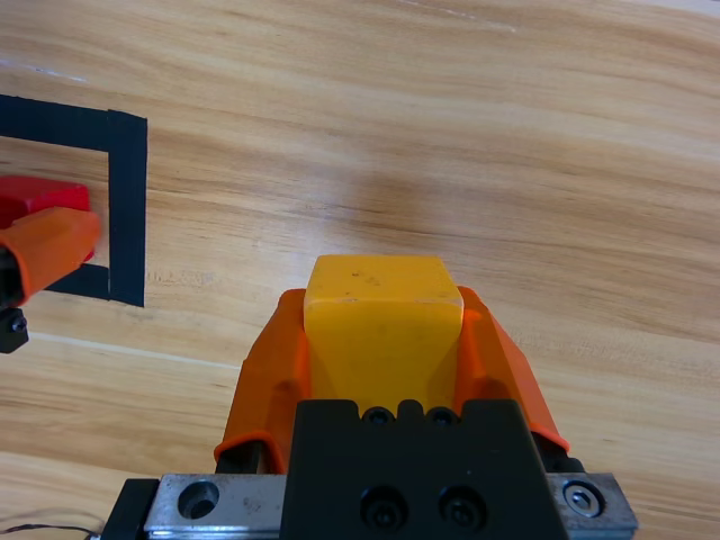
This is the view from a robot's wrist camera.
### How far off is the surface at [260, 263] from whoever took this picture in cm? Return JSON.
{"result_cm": 23.7}

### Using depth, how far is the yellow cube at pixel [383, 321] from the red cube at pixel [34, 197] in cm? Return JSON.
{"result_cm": 17.7}

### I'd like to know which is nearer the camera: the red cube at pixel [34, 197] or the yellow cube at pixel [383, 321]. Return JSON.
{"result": "yellow cube"}

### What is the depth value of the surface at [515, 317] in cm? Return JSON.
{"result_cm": 24.1}

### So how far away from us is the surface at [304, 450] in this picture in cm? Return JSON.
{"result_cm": 7.4}

